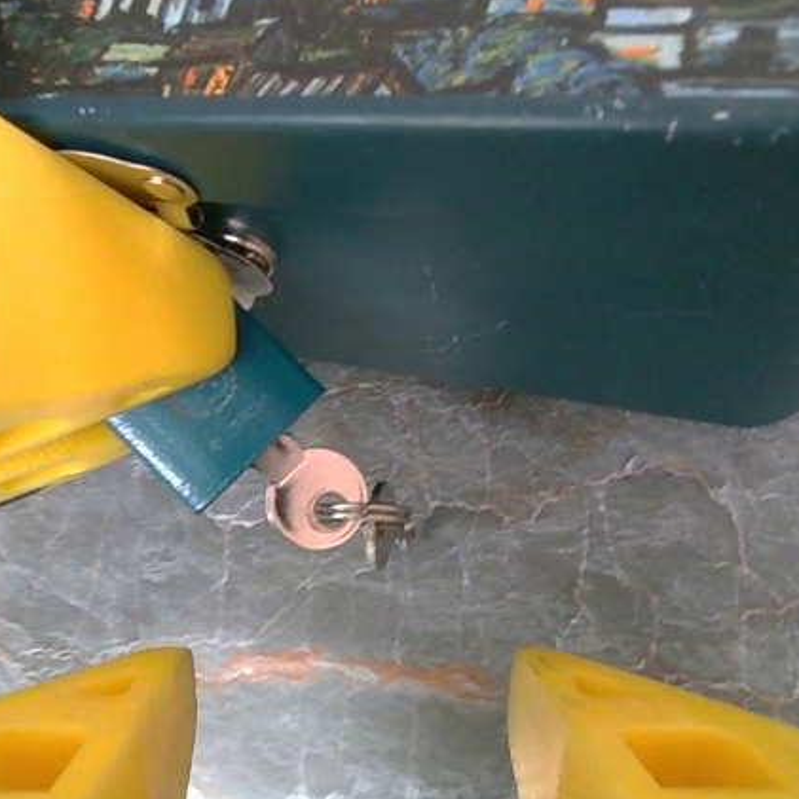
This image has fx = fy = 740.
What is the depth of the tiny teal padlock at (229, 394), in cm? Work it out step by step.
Actual span ≈ 2.6 cm
Edges: (153, 468), (280, 346)
Span in pixels = √((280 - 153)² + (468 - 346)²) = 176 px
Depth = focal length · actual span / span in pixels = 740 · 2.6 / 176 = 10.9 cm
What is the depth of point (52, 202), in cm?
7.9
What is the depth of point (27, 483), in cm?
10.2
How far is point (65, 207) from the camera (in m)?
0.080
